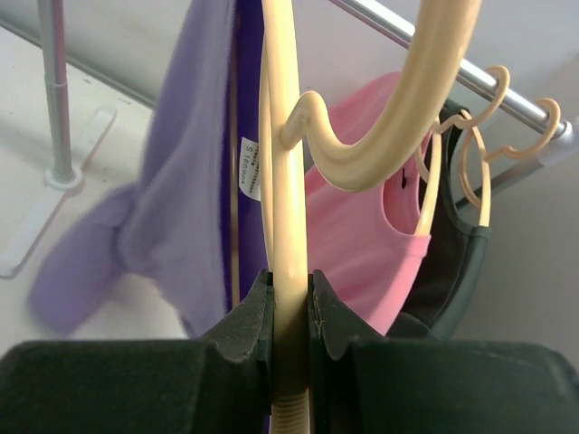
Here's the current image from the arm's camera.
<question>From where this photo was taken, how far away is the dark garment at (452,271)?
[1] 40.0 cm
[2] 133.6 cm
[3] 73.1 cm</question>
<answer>[1]</answer>
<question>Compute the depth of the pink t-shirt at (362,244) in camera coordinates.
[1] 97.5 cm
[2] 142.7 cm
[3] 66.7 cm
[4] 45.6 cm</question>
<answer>[4]</answer>
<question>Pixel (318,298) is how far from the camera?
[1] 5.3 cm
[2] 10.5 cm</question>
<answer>[2]</answer>
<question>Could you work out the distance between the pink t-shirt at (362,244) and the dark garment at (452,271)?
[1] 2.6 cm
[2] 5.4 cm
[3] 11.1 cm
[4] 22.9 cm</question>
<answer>[3]</answer>
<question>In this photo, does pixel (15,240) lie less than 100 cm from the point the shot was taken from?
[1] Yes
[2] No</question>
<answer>[1]</answer>
